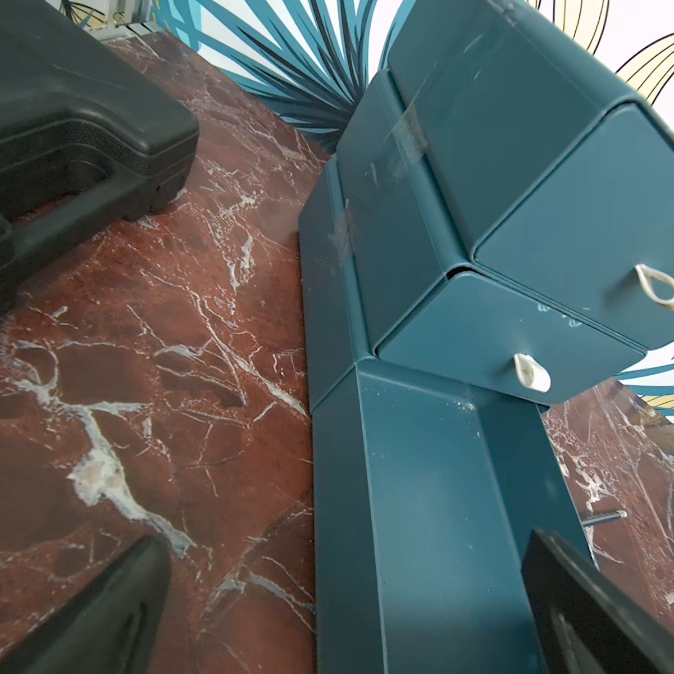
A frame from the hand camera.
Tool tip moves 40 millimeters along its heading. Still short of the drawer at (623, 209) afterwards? Yes
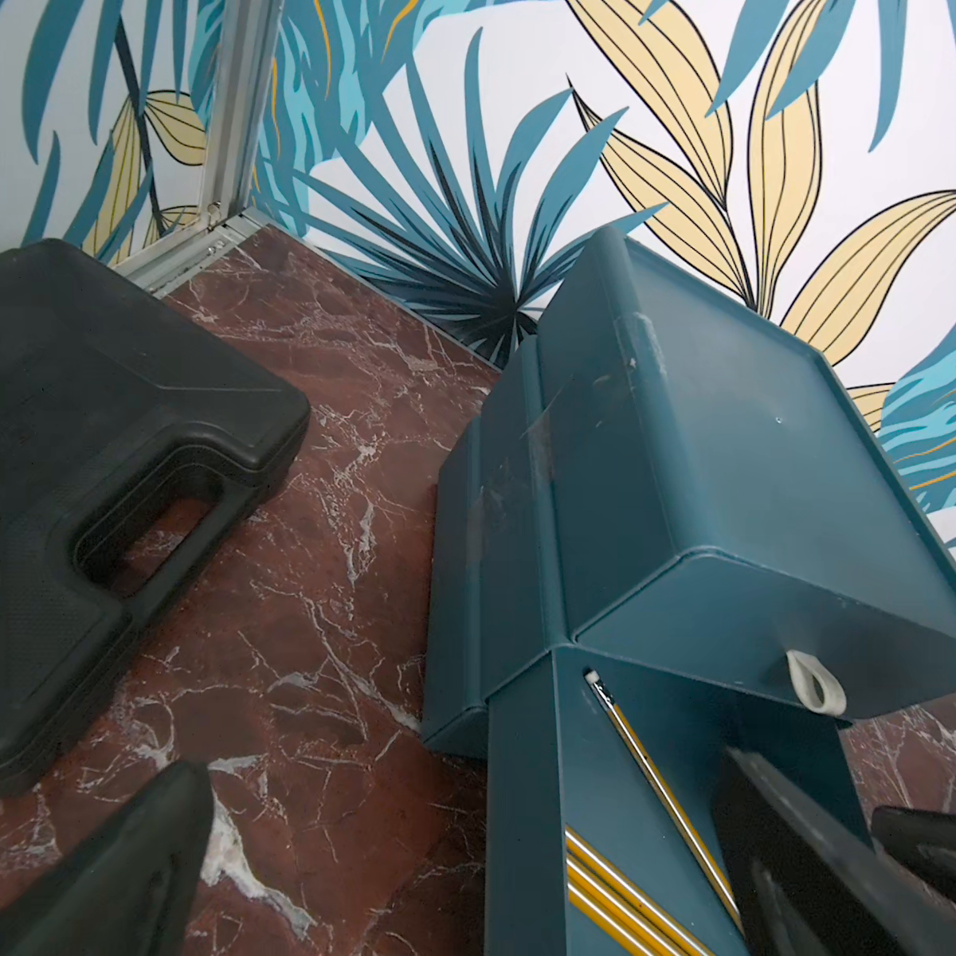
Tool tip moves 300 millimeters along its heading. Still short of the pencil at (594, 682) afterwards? No
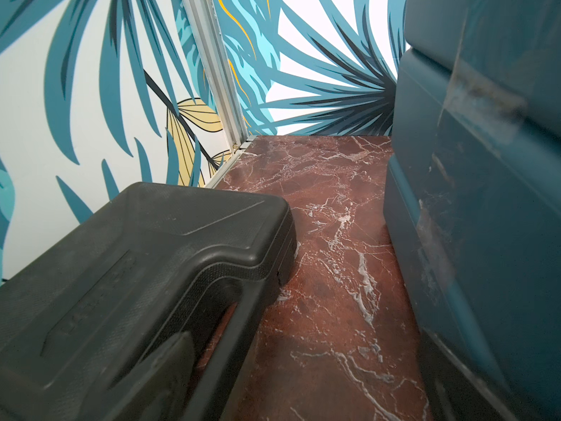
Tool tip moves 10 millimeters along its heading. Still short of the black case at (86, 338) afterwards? Yes
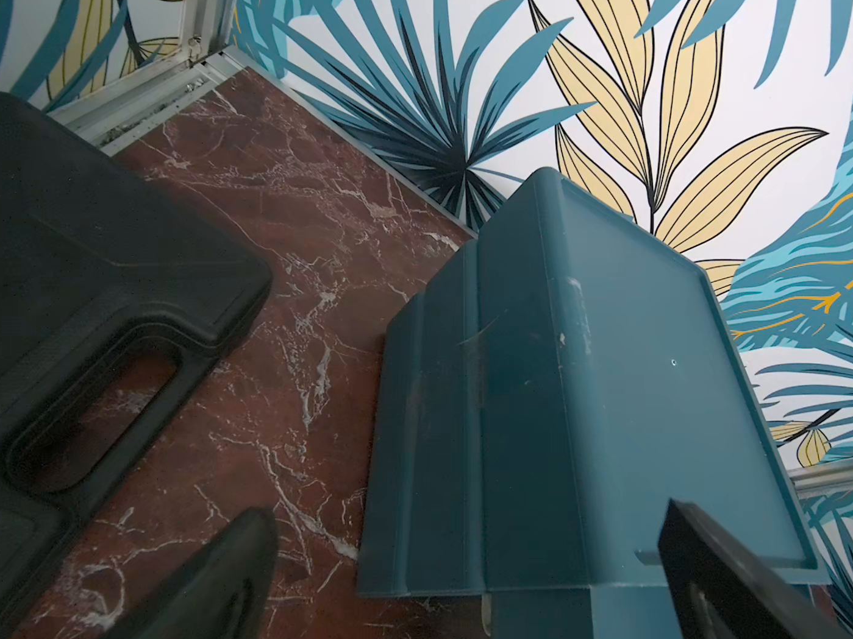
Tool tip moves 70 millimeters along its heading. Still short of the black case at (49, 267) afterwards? Yes
